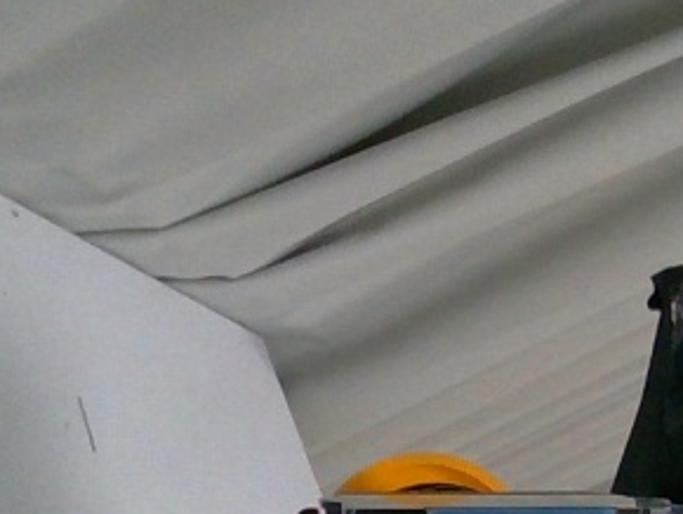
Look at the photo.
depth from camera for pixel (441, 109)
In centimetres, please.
~70.0 cm
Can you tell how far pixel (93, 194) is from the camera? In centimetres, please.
~65.4 cm
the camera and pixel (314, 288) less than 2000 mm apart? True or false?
true
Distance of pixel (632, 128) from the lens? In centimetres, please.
~74.0 cm
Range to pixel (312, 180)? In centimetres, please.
~70.5 cm
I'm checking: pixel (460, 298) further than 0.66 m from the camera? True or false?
true
